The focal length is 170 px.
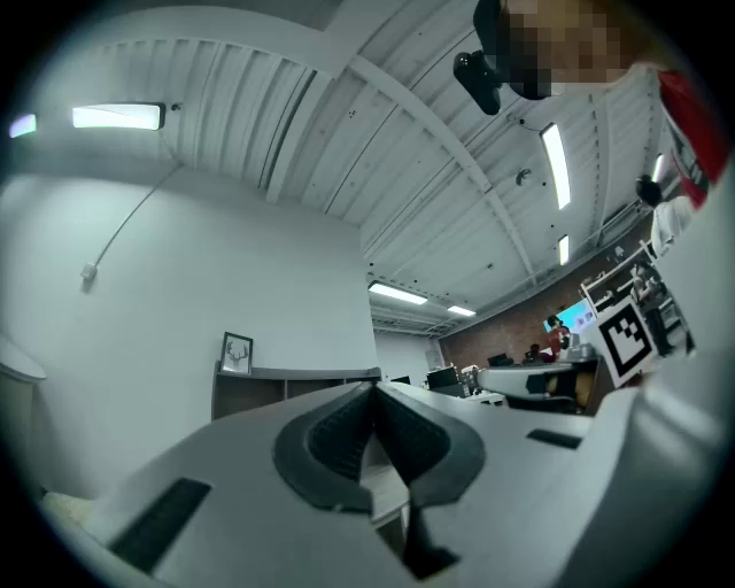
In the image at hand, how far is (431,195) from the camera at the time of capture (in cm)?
173.3

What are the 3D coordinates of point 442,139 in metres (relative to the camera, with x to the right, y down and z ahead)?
(0.630, -1.316, 1.120)

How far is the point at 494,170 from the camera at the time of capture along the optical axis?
4.785ft

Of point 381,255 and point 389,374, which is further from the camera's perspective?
point 389,374

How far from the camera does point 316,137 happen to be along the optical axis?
113.5 centimetres

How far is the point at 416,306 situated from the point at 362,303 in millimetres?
2890

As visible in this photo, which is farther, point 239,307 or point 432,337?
point 432,337

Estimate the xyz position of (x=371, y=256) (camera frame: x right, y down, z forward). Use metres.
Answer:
(0.040, -0.541, 2.490)

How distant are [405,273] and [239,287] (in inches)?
99.55

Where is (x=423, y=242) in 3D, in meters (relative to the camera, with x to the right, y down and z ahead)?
(0.777, -0.727, 2.360)

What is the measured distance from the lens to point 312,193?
1.57 meters

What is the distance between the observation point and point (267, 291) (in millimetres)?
989

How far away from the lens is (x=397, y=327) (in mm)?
4447

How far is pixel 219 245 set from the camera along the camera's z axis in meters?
0.92

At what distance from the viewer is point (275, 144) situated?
1.10 metres

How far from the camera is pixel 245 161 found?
3.780 ft

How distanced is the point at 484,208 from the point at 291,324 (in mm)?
2543

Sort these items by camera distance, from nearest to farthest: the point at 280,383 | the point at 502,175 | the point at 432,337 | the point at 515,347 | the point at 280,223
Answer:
the point at 280,383 → the point at 280,223 → the point at 502,175 → the point at 515,347 → the point at 432,337

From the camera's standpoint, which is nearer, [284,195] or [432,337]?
[284,195]

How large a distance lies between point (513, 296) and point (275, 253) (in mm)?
5927

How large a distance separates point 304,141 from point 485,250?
9.881 feet

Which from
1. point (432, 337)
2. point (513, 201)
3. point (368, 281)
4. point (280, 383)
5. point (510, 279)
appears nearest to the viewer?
point (280, 383)

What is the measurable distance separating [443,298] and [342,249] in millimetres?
3190
